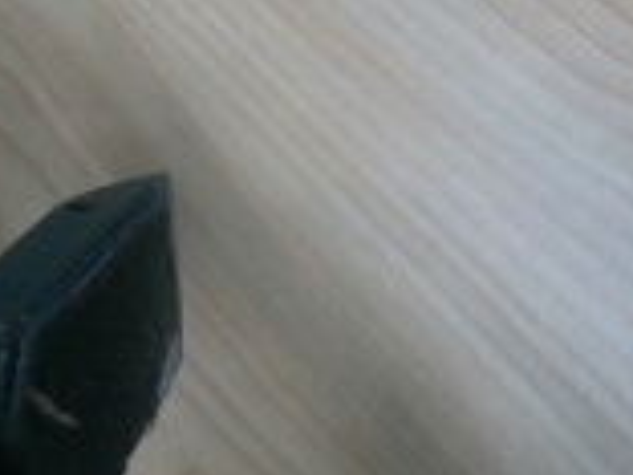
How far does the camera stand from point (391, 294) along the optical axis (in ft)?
0.53

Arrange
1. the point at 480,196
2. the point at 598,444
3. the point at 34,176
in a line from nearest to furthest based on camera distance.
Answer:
the point at 598,444 → the point at 480,196 → the point at 34,176

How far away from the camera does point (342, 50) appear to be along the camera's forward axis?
7.85 inches

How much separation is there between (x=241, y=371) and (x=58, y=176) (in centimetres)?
6.9

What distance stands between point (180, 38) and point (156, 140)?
0.03 metres

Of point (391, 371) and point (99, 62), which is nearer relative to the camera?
point (391, 371)

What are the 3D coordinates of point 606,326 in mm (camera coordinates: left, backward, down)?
(-50, -147, 15)

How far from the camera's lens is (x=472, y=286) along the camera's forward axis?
0.518 feet

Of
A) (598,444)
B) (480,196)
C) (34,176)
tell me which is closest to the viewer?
(598,444)

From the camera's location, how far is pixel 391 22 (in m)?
0.20

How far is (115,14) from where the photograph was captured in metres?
0.23

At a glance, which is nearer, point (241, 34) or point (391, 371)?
point (391, 371)

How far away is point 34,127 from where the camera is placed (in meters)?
0.21

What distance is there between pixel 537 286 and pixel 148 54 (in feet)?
0.37

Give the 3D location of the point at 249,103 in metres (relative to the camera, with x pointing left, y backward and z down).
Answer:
(0.014, -0.197, -0.030)

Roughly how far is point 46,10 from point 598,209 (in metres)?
0.15

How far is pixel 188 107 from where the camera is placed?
20.2 centimetres

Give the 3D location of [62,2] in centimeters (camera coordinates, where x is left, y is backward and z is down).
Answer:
(6.5, -23.5, -6.1)

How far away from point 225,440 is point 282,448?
10 millimetres

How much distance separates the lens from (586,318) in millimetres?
149

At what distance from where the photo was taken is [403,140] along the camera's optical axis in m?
0.18

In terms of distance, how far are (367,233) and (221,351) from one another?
3.5 cm

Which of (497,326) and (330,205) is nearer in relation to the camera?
(497,326)
